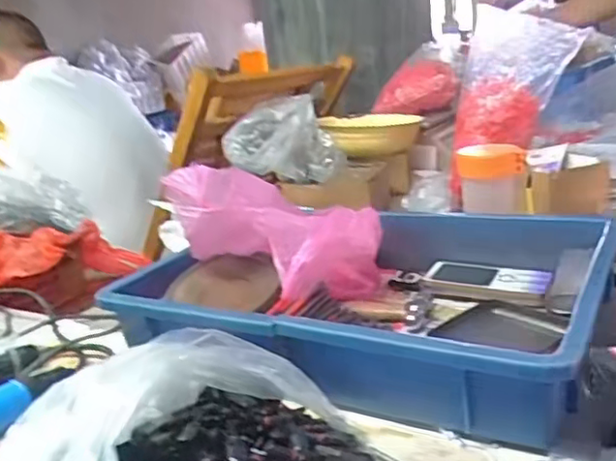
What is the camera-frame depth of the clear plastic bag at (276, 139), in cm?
98.1
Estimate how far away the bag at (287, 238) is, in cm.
62.1
